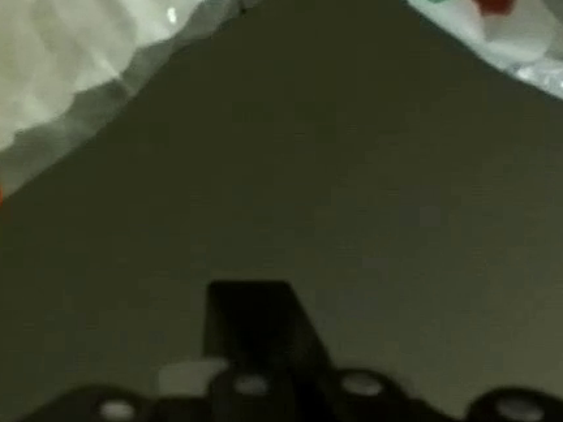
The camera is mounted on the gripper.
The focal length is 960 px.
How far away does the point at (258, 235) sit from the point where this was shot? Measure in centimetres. 38.7 cm
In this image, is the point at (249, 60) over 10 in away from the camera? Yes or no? Yes
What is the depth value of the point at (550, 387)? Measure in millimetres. 314 mm
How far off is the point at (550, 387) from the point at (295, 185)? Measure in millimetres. 135 mm
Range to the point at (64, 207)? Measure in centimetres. 42.3 cm
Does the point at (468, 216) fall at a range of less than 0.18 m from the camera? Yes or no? No
